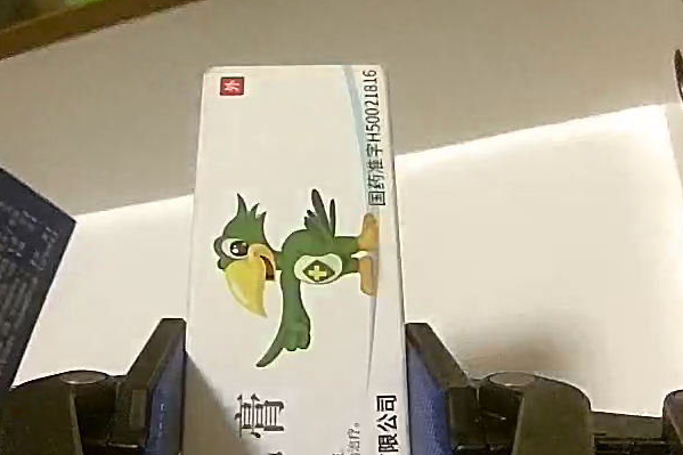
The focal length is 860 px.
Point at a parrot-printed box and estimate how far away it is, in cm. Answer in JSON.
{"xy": [293, 406], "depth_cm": 12.5}
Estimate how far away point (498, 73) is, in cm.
31.5
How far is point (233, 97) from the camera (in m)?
0.157
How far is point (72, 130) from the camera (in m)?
0.358
